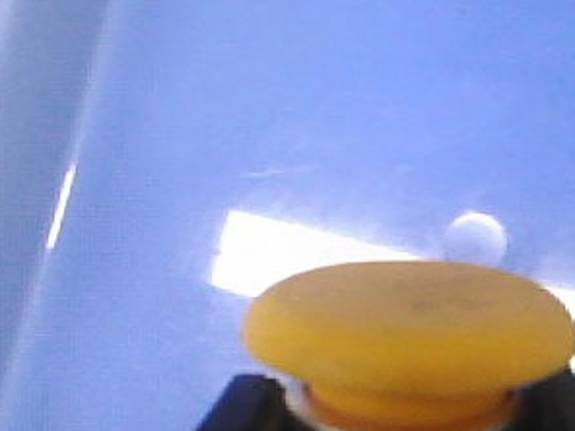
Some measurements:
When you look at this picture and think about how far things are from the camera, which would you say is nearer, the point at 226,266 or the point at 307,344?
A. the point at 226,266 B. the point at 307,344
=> B
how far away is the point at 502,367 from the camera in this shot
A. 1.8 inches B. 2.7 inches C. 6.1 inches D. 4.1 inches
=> D
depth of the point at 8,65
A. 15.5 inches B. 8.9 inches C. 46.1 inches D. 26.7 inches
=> B
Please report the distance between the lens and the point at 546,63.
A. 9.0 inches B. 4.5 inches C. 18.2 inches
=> A
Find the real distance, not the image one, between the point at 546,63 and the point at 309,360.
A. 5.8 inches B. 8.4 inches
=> A
